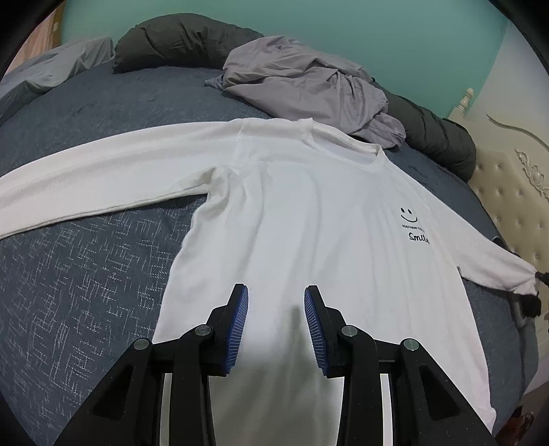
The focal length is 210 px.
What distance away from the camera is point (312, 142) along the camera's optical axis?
341 mm

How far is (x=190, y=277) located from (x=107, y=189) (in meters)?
0.126

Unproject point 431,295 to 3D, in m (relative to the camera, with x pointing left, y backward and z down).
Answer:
(-0.206, -0.213, 0.080)

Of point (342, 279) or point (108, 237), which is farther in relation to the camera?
point (342, 279)

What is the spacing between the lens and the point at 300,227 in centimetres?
21.0

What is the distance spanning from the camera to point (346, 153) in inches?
13.94

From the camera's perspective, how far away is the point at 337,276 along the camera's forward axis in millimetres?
189

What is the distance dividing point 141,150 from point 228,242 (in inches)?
6.21

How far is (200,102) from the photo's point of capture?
350 millimetres

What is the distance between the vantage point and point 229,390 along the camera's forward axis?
0.111 metres

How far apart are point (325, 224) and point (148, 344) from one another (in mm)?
199

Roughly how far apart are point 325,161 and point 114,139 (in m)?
0.307

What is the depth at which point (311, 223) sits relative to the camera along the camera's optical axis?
219 mm

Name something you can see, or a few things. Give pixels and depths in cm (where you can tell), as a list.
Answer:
- bed (86, 274)
- white shirt (309, 220): 22.1 cm

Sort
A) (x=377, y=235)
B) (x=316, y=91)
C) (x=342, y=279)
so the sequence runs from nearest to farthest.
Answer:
(x=342, y=279) < (x=377, y=235) < (x=316, y=91)

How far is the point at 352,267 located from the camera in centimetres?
20.1

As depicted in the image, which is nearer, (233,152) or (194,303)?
(194,303)

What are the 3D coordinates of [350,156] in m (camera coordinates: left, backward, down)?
(-0.141, -0.354, -0.144)
